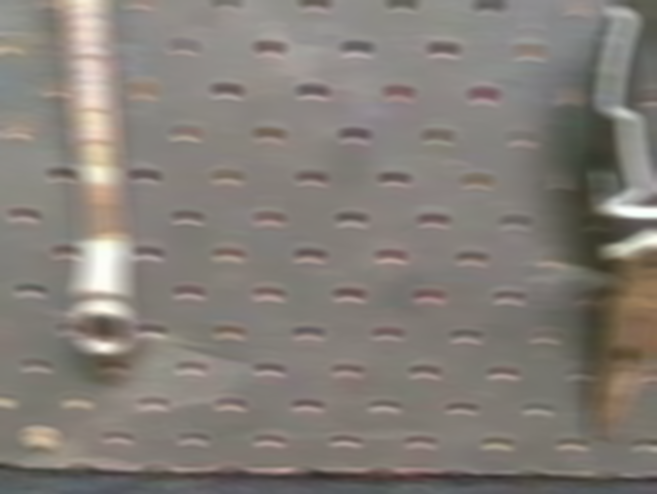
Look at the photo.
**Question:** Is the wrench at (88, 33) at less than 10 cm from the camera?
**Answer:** no

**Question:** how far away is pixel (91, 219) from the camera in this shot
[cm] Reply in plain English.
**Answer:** The distance between the camera and pixel (91, 219) comes out to 32.9 cm.

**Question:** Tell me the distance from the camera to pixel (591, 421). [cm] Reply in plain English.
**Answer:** Relative to the camera, pixel (591, 421) sits at a depth of 35.3 cm.

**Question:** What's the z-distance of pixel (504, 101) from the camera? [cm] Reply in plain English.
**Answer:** Looking through the camera, pixel (504, 101) is about 32.2 cm away.

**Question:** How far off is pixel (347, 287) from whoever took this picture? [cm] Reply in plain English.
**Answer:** The depth of pixel (347, 287) is 33.8 cm.

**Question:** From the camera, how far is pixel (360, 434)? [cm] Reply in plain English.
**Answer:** Pixel (360, 434) sits 35.3 cm from the camera.

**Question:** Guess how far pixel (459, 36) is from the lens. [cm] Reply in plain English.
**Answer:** From the lens, pixel (459, 36) is about 31.6 cm away.

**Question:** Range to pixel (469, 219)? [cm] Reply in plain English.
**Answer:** The photo places pixel (469, 219) at a depth of 33.2 cm.

